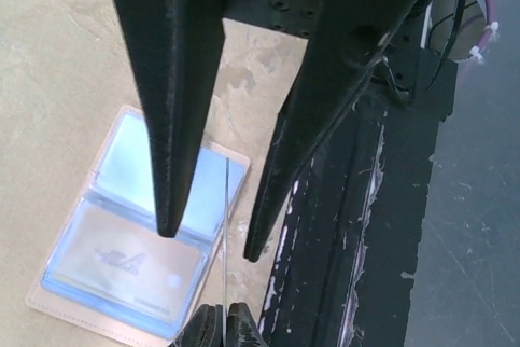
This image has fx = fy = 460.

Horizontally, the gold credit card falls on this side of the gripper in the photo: left
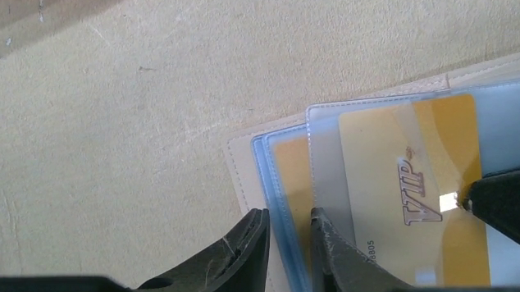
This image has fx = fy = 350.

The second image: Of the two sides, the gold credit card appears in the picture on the right.
